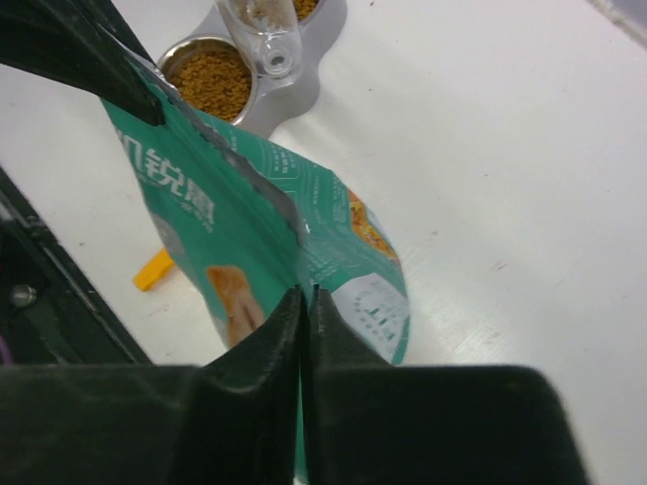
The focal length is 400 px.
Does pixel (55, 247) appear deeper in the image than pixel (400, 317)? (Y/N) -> Y
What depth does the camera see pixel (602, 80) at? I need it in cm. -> 47.8
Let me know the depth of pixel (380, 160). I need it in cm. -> 48.9
